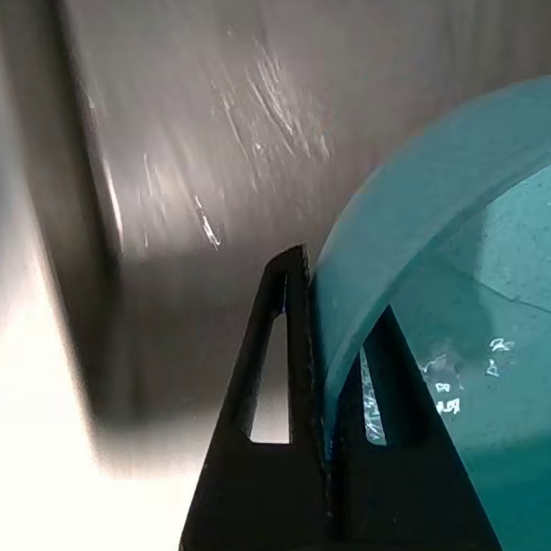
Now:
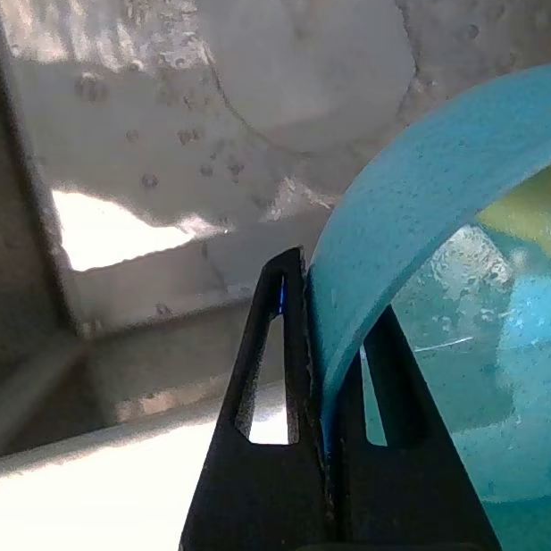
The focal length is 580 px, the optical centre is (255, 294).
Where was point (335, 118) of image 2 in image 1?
[367, 121]
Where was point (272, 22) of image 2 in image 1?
[325, 23]
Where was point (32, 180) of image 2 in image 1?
[88, 153]
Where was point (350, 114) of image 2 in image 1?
[380, 119]
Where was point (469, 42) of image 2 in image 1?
[489, 64]
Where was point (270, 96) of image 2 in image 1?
[313, 94]
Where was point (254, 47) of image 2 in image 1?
[305, 46]
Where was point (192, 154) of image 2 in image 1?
[238, 141]
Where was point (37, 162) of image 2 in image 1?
[93, 135]
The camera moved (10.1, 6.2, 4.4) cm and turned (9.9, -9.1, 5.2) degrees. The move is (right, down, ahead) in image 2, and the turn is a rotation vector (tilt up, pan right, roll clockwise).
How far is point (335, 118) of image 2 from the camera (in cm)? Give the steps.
In image 1: (367, 121)
Lens distortion: small
With the camera's turn undone = (367, 121) rotated by (-9.9, 9.1, -5.2) degrees = (448, 207)
Shift in x = 448 - 335 = 113 px
Pixels from centre = 448 - 255 = 193 px
Depth = (focal length * move right - pixels from centre * move ahead) / shift = (580 * 10.1 - 193 * 4.4) / 113 = (5858 - 849.2) / 113 = 5008.8 / 113 = 44.3 cm
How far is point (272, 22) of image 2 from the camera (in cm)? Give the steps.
In image 1: (325, 23)
Lens distortion: small
With the camera's turn undone = (325, 23) rotated by (-9.9, 9.1, -5.2) degrees = (394, 122)
Shift in x = 394 - 272 = 122 px
Pixels from centre = 394 - 255 = 139 px
Depth = (focal length * move right - pixels from centre * move ahead) / shift = (580 * 10.1 - 139 * 4.4) / 122 = (5858 - 611.6) / 122 = 5246.4 / 122 = 43.0 cm
